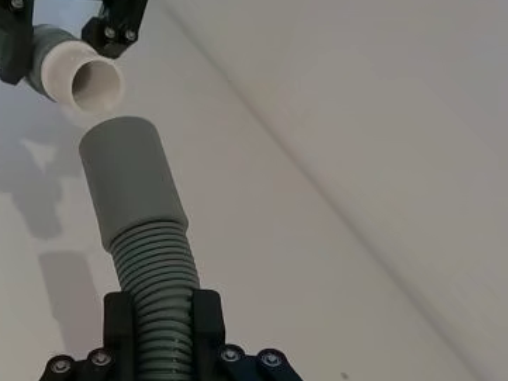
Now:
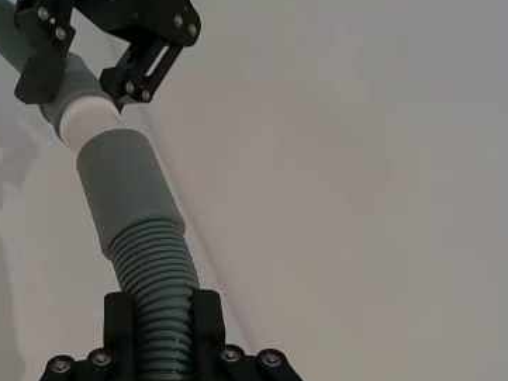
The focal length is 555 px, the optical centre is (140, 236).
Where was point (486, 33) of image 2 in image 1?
out of view
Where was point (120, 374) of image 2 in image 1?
on the gripper
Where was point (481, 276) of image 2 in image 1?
out of view
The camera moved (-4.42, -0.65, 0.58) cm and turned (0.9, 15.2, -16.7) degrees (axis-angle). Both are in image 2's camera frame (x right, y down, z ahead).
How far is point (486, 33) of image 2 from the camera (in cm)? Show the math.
Match in image 1: out of view, so can't triangulate
Depth ≈ 55.4 cm
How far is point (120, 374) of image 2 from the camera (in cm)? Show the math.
Match in image 1: it moves with the camera, so can't triangulate
Depth ≈ 15.3 cm
